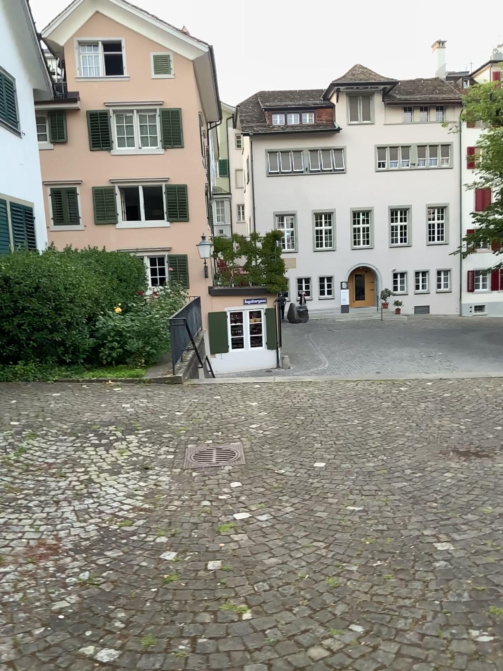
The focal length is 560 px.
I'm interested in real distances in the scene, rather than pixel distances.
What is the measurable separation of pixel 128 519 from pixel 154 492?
51cm

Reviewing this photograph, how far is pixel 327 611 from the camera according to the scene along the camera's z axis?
2705 millimetres

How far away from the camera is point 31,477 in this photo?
15.4 ft

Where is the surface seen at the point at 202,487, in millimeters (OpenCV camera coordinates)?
(-412, 1249, 4527)

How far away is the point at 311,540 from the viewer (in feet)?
11.5

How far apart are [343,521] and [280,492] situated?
72cm

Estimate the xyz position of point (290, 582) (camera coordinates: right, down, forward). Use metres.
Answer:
(0.21, 1.33, 3.00)

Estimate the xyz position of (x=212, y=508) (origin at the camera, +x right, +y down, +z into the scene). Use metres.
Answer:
(-0.30, 1.28, 4.09)

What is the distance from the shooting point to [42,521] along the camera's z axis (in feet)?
12.7

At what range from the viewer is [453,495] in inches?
163

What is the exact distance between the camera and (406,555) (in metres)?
3.24

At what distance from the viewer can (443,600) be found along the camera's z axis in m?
2.77

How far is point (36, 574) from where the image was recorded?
3143 mm

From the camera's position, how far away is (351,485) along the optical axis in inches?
176
